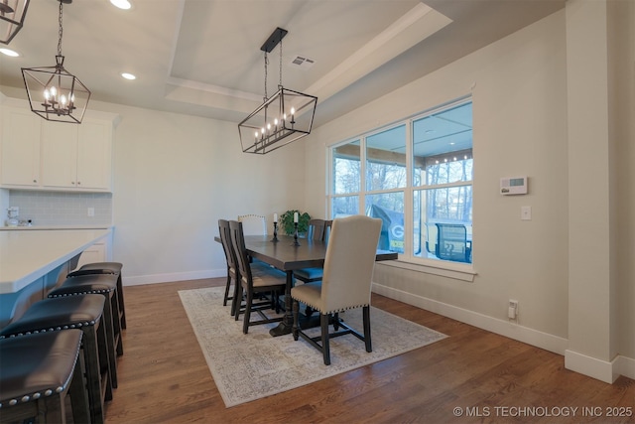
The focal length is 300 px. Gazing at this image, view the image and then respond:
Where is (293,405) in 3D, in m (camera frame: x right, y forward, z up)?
(-0.14, 1.76, -1.15)

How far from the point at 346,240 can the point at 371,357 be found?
968 mm

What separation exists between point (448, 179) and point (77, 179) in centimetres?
483

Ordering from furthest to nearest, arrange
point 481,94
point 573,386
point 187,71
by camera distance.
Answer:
point 187,71, point 481,94, point 573,386

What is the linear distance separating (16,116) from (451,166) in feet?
17.7

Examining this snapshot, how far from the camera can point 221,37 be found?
3252 millimetres

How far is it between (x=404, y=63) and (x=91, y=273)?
3.64 m

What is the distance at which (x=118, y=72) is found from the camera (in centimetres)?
349

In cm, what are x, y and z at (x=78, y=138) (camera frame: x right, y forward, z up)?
(-325, 403, 100)

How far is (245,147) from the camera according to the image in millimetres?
5594

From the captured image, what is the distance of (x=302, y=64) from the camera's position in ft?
12.8

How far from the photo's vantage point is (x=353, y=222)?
2219mm

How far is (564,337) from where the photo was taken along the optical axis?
242 cm

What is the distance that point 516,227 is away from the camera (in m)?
2.75

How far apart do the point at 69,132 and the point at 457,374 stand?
17.1ft

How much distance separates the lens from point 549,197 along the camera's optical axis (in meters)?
2.53

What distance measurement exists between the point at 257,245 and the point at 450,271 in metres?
2.16

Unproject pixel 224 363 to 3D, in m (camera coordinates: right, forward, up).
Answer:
(-0.70, 2.22, -1.14)

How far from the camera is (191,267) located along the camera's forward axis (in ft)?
16.6

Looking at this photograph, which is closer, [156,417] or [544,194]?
[156,417]

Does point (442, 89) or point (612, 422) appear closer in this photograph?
point (612, 422)

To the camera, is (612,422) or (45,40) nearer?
(612,422)

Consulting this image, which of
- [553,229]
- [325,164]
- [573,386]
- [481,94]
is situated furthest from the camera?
[325,164]
